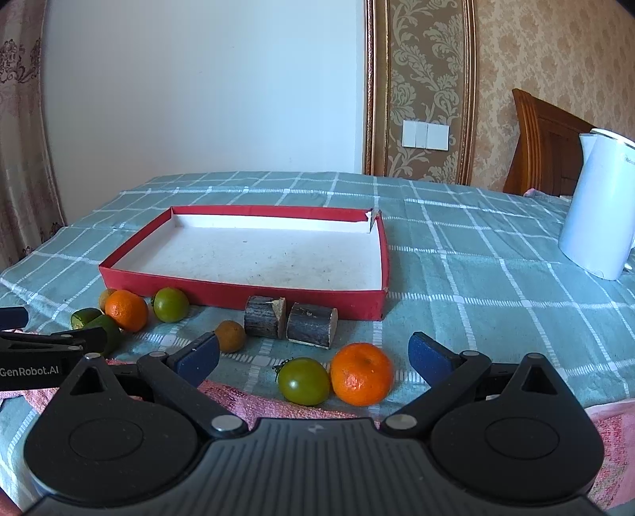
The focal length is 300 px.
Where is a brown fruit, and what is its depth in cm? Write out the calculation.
Position in the image: (230, 335)
Edge pixels: (226, 320), (236, 352)
Size in the image = sqrt((236 - 226)^2 + (352 - 320)^2) = 34 px
True size ≈ 2.6 cm
Distance from the camera = focal length * true size / size in the image = 300 * 2.6 / 34 = 22.9 cm
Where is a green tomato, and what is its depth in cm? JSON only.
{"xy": [303, 381], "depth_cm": 17.4}
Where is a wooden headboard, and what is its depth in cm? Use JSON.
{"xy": [544, 139], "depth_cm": 82.3}
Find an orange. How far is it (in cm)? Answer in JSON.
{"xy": [362, 373], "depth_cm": 17.4}
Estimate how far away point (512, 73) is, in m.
0.785
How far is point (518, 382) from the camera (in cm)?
6.3
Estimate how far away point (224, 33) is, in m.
0.700
